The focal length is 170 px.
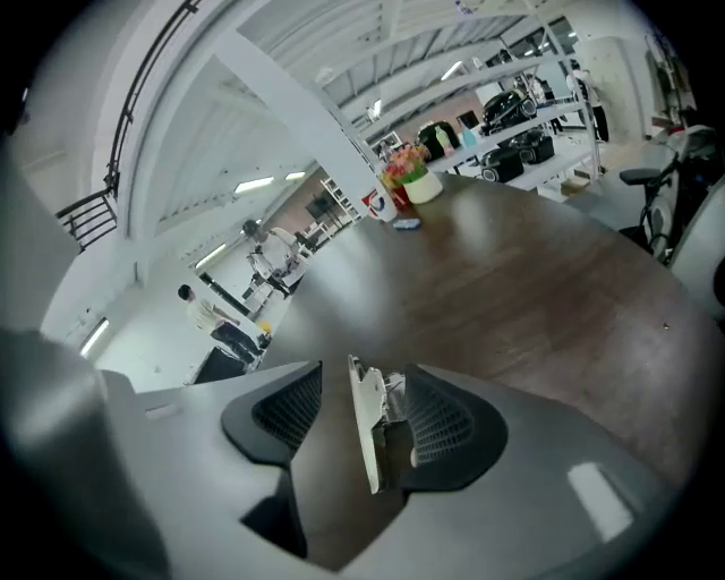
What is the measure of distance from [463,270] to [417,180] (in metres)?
0.38

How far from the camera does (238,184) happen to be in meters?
2.06

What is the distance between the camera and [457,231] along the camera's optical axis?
303mm

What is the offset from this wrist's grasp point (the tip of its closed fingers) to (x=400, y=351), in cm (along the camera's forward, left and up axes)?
(10.6, -5.7, -3.5)

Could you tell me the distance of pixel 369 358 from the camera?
0.24 metres

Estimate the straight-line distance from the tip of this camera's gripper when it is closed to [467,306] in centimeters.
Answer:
16.5

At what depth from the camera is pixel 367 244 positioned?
0.56 metres

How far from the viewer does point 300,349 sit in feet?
1.23

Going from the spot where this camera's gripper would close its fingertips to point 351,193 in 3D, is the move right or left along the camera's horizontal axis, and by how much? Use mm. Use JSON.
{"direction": "left", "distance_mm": 51}

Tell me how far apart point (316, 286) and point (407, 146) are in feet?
1.74

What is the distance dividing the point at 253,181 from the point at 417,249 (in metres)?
3.21

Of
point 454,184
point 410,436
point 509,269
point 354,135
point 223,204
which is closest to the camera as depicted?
point 410,436

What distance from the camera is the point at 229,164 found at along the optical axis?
6.120ft

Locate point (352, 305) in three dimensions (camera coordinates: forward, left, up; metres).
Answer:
(0.365, 0.020, -0.045)

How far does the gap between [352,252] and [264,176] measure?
13.401 feet

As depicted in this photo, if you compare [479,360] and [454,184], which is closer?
[479,360]

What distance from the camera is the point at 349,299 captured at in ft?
1.28

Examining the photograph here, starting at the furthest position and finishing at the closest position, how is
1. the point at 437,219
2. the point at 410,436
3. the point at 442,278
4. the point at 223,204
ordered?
1. the point at 223,204
2. the point at 437,219
3. the point at 442,278
4. the point at 410,436

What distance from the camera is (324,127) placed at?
68.9 cm

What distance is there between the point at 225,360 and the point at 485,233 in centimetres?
331.2

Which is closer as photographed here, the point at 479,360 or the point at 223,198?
the point at 479,360

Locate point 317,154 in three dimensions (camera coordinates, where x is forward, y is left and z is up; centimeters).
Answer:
(78.2, 24.0, 70.6)

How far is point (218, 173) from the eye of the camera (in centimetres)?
182.0

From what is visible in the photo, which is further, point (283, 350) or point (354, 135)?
point (354, 135)

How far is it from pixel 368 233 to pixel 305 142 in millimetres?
678

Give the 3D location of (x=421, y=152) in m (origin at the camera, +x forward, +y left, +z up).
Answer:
(0.434, -0.185, 0.408)

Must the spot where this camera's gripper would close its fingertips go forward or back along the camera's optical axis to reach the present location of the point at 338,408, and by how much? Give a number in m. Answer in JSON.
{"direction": "forward", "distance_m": 0.098}
